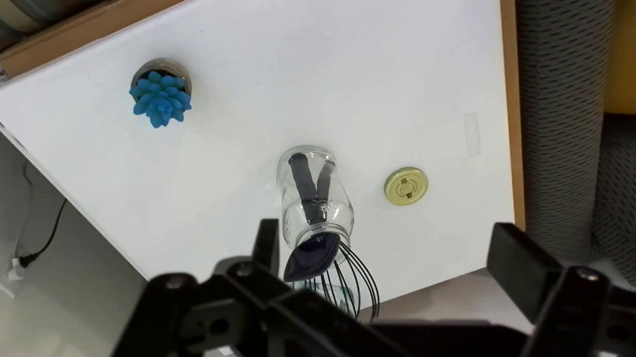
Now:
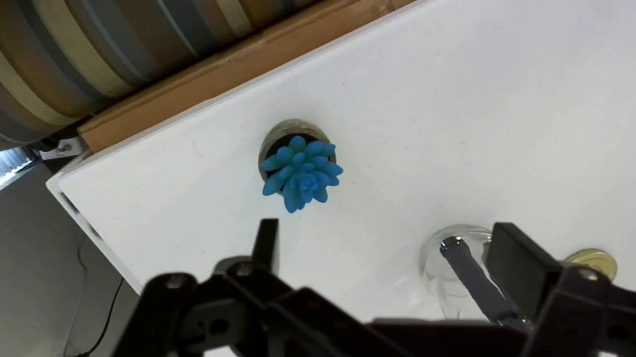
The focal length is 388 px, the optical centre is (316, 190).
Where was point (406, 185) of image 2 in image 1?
[261, 112]
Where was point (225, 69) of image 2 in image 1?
[111, 14]
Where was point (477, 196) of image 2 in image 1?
[317, 123]
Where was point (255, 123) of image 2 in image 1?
[136, 59]
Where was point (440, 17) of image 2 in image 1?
out of view
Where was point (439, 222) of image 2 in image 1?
[289, 143]
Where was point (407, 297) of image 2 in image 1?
[273, 199]
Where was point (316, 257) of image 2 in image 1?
[198, 166]
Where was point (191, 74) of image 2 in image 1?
[85, 16]
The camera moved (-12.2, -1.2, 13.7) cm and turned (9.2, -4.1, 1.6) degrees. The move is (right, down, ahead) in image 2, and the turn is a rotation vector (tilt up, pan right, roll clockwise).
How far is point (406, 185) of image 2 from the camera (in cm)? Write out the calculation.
Match in image 1: (261, 112)
Lens distortion: small
Without the rotation = (261, 112) rotated by (-9.2, 4.1, -1.6) degrees = (289, 177)
Parallax in x = 289 - 406 = -117 px
Pixels from centre = 289 - 316 = -27 px
Depth = (focal length × move right - pixels from centre × move ahead) / parallax = (388 × (-12.2) - (-27) × 13.7) / (-117) = (-4733.6 - (-369.9)) / (-117) = -4363.7 / (-117) = 37.3 cm
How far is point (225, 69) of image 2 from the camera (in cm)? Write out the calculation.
Match in image 1: (111, 14)
Lens distortion: small
Without the rotation = (111, 14) rotated by (-9.2, 4.1, -1.6) degrees = (152, 94)
Parallax in x = 152 - 225 = -73 px
Pixels from centre = 152 - 316 = -164 px
Depth = (focal length × move right - pixels from centre × move ahead) / parallax = (388 × (-12.2) - (-164) × 13.7) / (-73) = (-4733.6 - (-2246.8)) / (-73) = -2486.8 / (-73) = 34.1 cm
